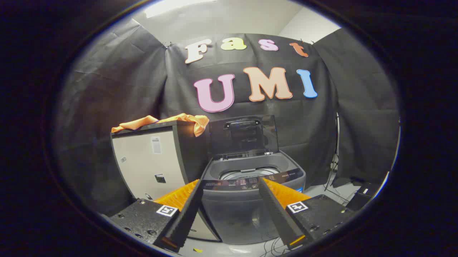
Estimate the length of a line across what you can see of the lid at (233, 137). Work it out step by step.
True size ~ 35.8 cm
Edge pixels: (210, 140), (276, 133)
Size in the image = sqrt((276 - 210)**2 + (140 - 133)**2) = 66 px
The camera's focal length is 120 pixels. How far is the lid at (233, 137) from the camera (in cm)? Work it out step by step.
Depth = focal length * true size / size in the image = 120 * 35.8 / 66 = 65.1 cm
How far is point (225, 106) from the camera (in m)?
0.860
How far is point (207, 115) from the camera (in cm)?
87.4
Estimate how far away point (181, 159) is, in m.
0.307
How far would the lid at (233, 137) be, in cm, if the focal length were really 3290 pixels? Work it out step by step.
Depth = focal length * true size / size in the image = 3290 * 35.8 / 66 = 1784.6 cm
